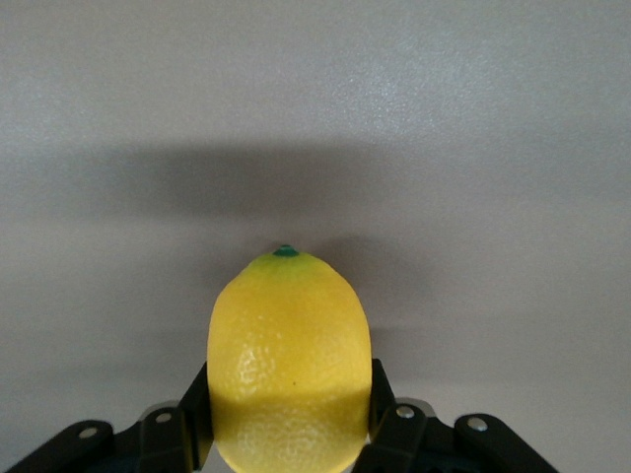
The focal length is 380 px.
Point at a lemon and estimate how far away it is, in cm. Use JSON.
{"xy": [290, 374], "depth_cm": 11.6}
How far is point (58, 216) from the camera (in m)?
0.155
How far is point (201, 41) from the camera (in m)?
0.137
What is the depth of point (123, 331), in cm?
16.8
